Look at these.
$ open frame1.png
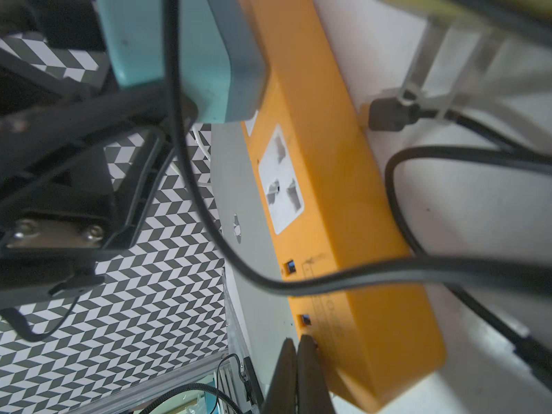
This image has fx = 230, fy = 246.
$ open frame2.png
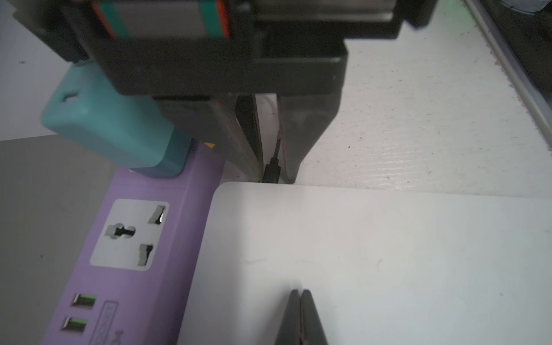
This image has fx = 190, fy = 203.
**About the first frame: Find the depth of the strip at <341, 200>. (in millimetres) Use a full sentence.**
Seen from the camera, the strip at <341, 200> lies at a depth of 75 mm.

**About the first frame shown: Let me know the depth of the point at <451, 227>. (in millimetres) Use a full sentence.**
The camera sees the point at <451, 227> at a depth of 67 mm.

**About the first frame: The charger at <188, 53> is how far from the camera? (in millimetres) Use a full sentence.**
From the lens, the charger at <188, 53> is about 77 mm away.

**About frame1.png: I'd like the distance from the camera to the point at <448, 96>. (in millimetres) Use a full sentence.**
The z-distance from the camera to the point at <448, 96> is 61 mm.

